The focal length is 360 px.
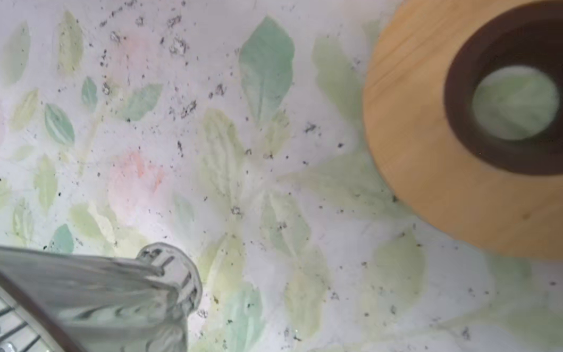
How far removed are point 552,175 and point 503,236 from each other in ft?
0.086

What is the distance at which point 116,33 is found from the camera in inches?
8.57

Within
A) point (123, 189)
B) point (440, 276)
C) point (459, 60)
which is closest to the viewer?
point (459, 60)

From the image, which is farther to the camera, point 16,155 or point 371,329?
point 16,155

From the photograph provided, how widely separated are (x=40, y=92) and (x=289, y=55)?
0.176m

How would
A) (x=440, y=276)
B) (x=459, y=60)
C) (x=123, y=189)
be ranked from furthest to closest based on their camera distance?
(x=123, y=189) → (x=440, y=276) → (x=459, y=60)

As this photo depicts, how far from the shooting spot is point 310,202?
20.1 centimetres

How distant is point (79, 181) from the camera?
0.719ft

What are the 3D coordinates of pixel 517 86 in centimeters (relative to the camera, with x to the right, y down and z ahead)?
(9.7, -3.6, 19.2)

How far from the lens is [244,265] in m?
0.205

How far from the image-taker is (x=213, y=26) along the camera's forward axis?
0.210 metres

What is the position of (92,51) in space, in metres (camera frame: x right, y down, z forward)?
(-0.127, -0.080, 0.220)

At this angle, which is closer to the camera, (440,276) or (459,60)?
(459,60)

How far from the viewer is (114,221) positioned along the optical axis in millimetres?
215

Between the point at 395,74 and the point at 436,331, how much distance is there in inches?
4.47

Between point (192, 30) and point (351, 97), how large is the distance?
0.098m

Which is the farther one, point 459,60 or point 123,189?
point 123,189

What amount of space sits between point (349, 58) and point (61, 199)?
19.9 centimetres

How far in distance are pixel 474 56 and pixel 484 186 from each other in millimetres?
48

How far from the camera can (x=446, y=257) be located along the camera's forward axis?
194mm

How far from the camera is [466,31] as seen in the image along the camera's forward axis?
0.170 metres

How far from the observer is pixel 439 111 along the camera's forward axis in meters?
0.170

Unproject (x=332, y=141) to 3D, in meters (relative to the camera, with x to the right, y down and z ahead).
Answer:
(0.023, -0.016, 0.201)
